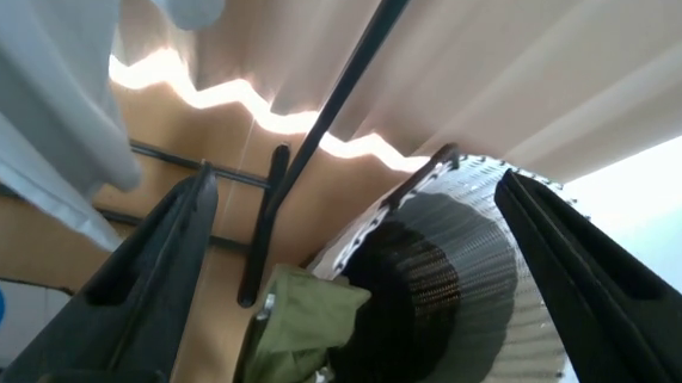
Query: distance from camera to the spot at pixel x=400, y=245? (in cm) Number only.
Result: 89.2
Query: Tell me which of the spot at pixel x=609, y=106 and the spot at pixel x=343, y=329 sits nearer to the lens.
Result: spot at pixel x=343, y=329
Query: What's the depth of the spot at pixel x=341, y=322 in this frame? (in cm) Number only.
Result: 42.8
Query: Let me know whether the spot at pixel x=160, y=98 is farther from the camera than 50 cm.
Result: yep
